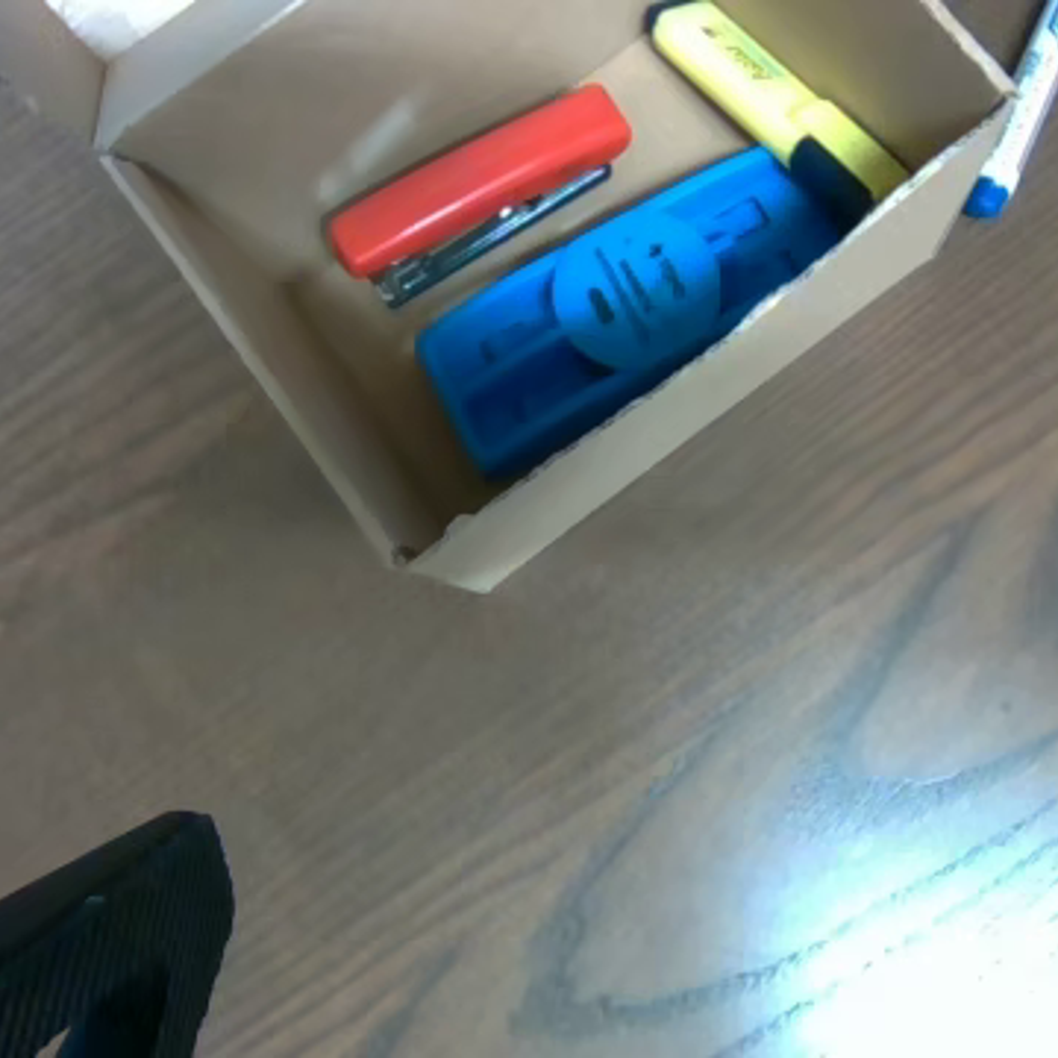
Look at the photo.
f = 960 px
| d(the blue magnetic whiteboard duster near column 568, row 339, the red stapler near column 483, row 192) | 55 mm |
| the red stapler width (real) | 32 mm |
| max dimension of the red stapler | 102 mm |
